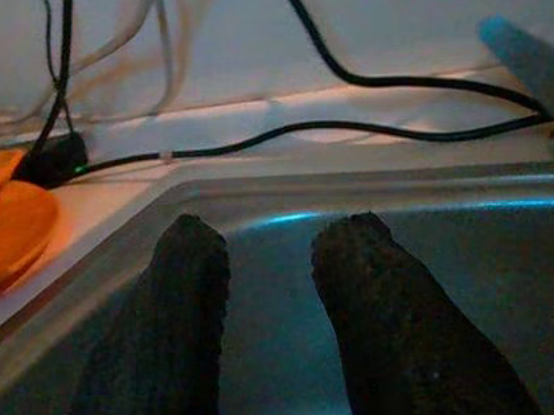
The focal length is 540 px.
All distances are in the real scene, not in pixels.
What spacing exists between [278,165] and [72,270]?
156mm

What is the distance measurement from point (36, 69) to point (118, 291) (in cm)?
27.2

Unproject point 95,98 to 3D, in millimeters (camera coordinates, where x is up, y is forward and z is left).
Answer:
(97, 461, 162)

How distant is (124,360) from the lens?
0.209ft

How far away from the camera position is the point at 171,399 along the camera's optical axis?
0.196 ft

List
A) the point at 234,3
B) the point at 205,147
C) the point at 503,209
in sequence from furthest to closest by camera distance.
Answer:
the point at 205,147 > the point at 234,3 > the point at 503,209

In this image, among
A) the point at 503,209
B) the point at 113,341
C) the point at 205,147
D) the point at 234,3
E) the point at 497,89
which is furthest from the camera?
the point at 205,147

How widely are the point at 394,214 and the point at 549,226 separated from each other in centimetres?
7.3

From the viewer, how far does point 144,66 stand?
0.425m

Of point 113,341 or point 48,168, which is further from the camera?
point 48,168

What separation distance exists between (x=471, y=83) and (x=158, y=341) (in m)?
0.285

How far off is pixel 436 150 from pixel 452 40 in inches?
2.64

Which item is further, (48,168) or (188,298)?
(48,168)

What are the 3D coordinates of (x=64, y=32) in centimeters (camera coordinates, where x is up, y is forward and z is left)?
(11.8, 34.4, 14.3)

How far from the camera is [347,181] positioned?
32.7cm

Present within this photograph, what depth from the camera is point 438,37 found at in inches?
12.98

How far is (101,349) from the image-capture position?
0.220 ft

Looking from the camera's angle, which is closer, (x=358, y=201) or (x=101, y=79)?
(x=358, y=201)

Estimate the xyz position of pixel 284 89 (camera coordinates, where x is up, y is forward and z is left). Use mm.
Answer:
(88, 394, -5)

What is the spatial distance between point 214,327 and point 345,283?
0.022 m

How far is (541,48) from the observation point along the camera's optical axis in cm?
23.7

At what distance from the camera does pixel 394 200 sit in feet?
0.971

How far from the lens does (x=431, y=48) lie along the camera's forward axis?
33.5cm
